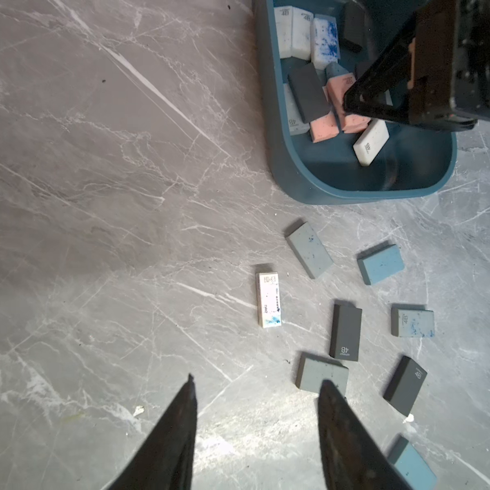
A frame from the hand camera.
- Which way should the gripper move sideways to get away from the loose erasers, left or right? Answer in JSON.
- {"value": "left"}
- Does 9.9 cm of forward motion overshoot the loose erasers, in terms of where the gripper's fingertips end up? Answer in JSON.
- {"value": false}
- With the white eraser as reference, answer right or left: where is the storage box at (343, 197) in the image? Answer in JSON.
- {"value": "right"}
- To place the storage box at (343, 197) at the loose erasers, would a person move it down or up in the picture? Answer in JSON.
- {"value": "down"}
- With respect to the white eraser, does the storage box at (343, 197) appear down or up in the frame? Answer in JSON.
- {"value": "up"}
